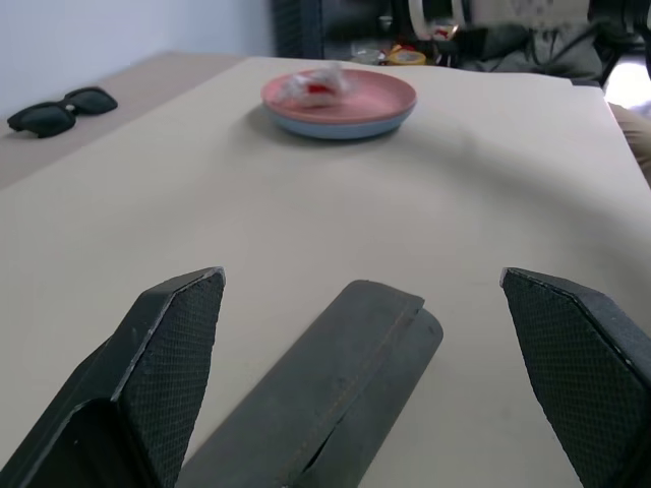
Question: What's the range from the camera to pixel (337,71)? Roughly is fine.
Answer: 53 cm.

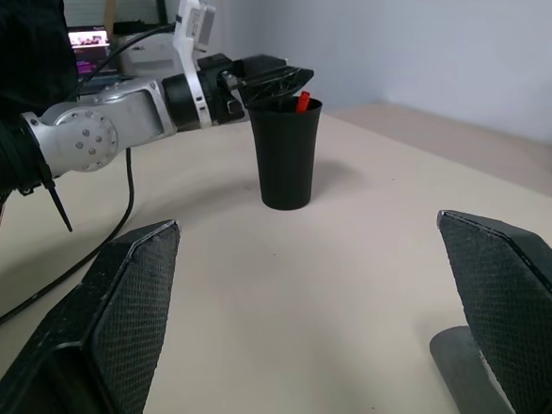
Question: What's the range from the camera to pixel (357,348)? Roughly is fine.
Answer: 25 cm.

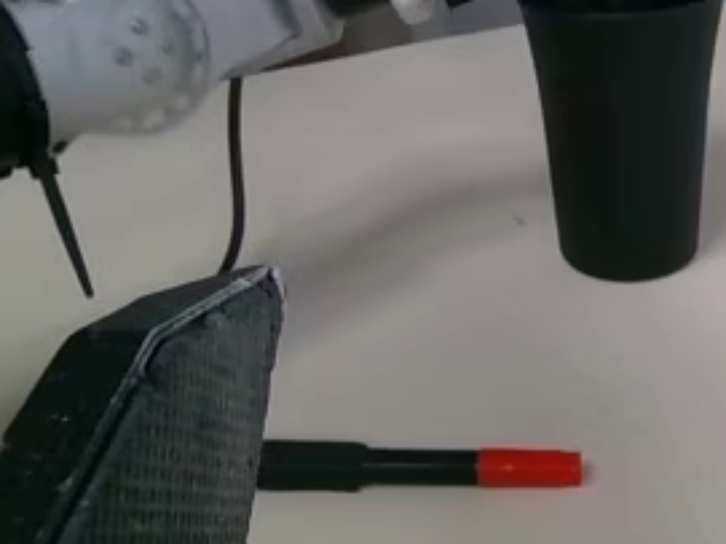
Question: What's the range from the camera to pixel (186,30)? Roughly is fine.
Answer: 36 cm.

